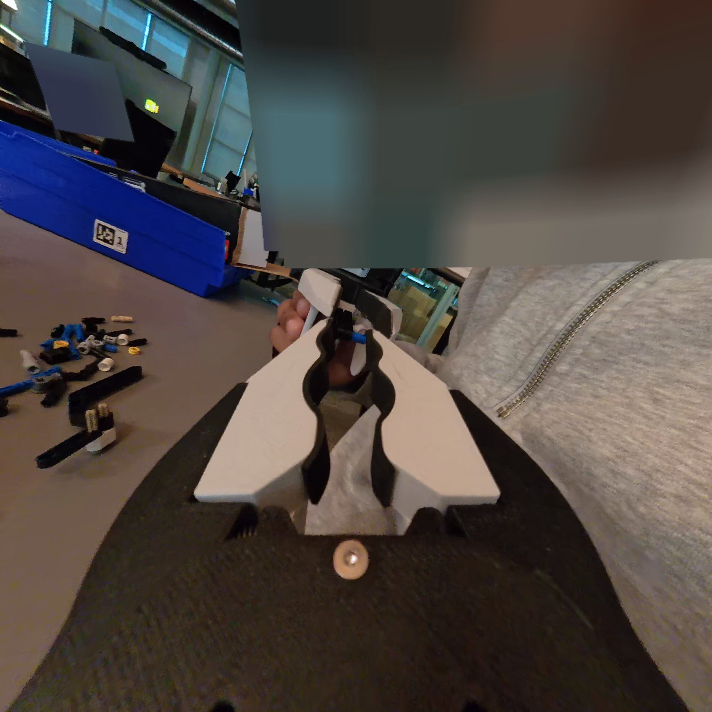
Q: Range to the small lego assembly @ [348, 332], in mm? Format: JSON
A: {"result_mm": 151}
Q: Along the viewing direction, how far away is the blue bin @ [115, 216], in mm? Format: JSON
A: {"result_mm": 384}
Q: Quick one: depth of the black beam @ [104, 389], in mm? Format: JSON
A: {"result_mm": 199}
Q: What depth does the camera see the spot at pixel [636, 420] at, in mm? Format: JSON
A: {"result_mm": 121}
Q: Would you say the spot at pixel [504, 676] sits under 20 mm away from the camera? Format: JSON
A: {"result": false}
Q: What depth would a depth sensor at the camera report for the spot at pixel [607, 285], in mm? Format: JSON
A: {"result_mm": 159}
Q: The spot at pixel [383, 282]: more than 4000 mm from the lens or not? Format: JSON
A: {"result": false}
